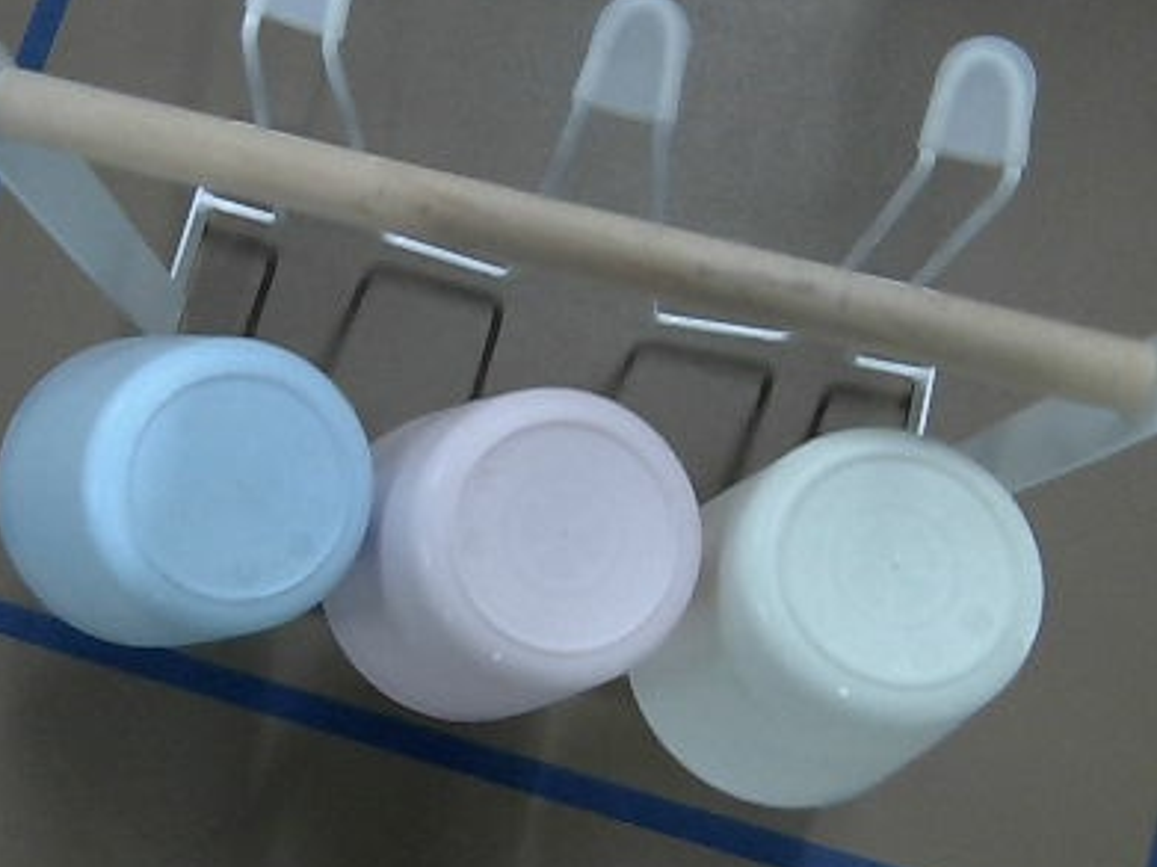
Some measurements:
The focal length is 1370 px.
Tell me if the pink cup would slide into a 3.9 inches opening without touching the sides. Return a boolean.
True
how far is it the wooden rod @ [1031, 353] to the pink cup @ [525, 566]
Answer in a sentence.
The segment joining the wooden rod @ [1031, 353] and the pink cup @ [525, 566] has a length of 3.8 inches.
